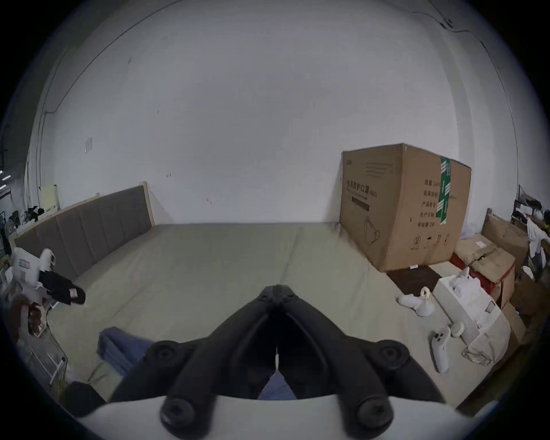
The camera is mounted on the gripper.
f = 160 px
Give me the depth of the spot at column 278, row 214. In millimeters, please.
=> approx. 1114 mm
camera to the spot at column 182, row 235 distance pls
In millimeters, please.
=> approx. 939 mm
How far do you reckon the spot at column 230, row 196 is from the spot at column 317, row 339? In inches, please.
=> approx. 43.4 in
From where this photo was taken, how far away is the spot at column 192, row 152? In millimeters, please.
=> approx. 988 mm
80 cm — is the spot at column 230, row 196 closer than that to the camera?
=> nope
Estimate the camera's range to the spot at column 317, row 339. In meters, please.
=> approx. 0.055 m
